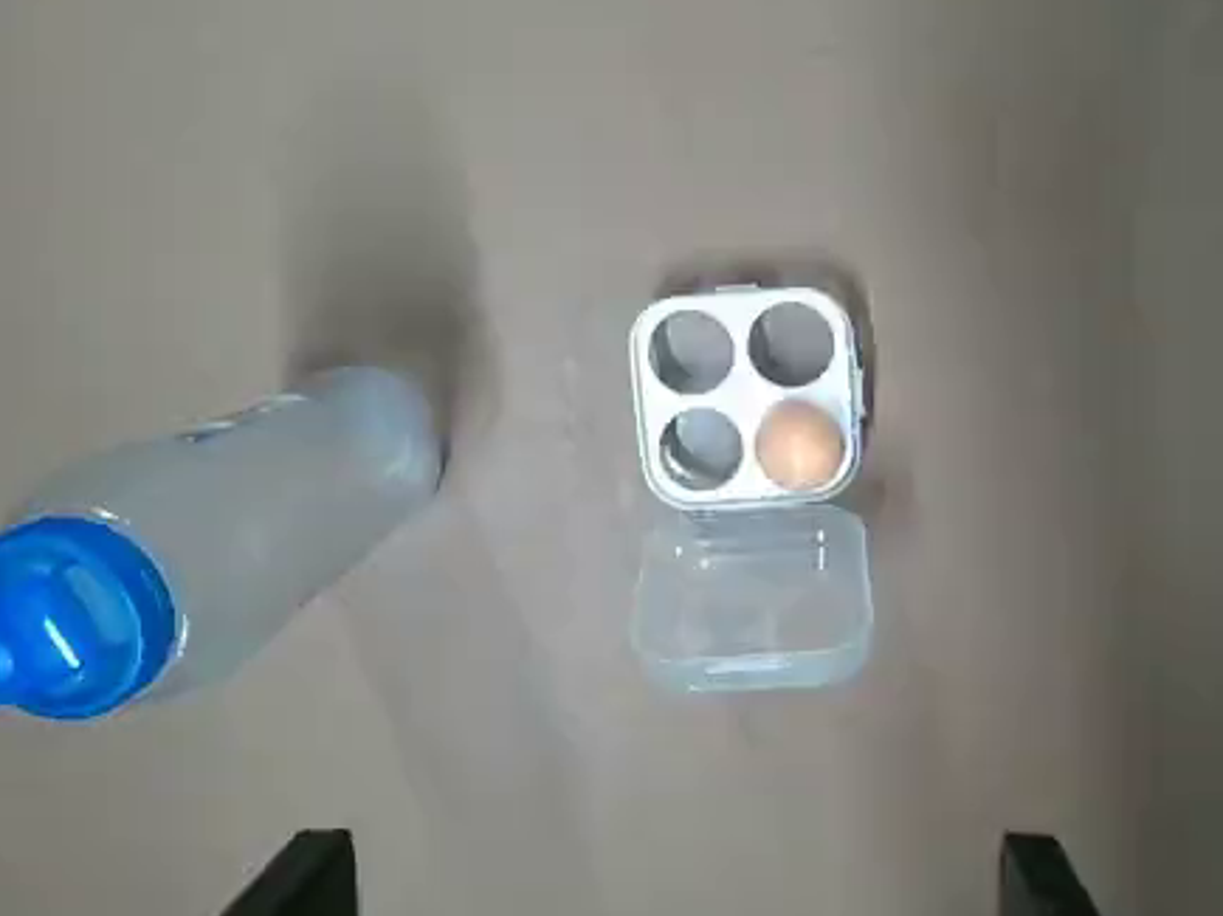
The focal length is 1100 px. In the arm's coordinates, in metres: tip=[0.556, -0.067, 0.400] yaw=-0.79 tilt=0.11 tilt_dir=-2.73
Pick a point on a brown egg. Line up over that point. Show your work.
Brown egg: at (798, 435)
Where the gripper would land: (770, 421)
Error right in the image: about 0.013 m
Error up in the image: about -0.005 m
Image right, in the arm's axes = (cos(yaw), sin(yaw)) = (cos(-0.79), sin(-0.79)) = (0.704, -0.710)
Image up, in the arm's axes = (-sin(yaw), cos(yaw)) = (0.710, 0.704)
Move = error right * image right + error up * image up = 0.013 * (0.704, -0.710) + (-0.005) * (0.710, 0.704) = (0.006, -0.013) m
Goal = tip + move = (0.556, -0.067) + (0.006, -0.013) = (0.562, -0.080) m
Distance to move = sqrt(0.006^2 + (-0.013)^2) = 0.014 m
Lined up before the move (within 0.02 m)? 0.014 < 0.02, so yes
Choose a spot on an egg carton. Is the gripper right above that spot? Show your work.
Egg carton: at (722, 353)
Where the gripper would land: (770, 421)
Error right in the image: about -0.023 m
Error up in the image: about 0.030 m
Image right, in the arm's axes = (cos(yaw), sin(yaw)) = (cos(-0.79), sin(-0.79)) = (0.704, -0.710)
Image up, in the arm's axes = (-sin(yaw), cos(yaw)) = (0.710, 0.704)
Move = error right * image right + error up * image up = -0.023 * (0.704, -0.710) + 0.030 * (0.710, 0.704) = (0.005, 0.037) m
Goal = tip + move = (0.556, -0.067) + (0.005, 0.037) = (0.561, -0.030) m
Distance to move = sqrt(0.005^2 + 0.037^2) = 0.037 m
Lined up (within 0.02 m)? 0.037 >= 0.02, so no
